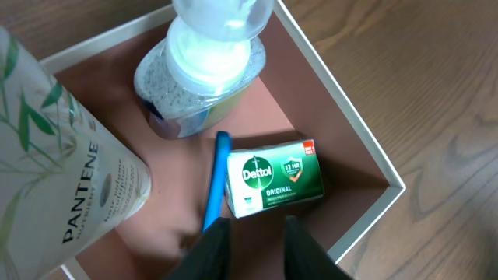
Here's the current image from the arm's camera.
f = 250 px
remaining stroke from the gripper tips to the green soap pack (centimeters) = 11.1
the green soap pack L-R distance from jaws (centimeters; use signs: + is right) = +2.0
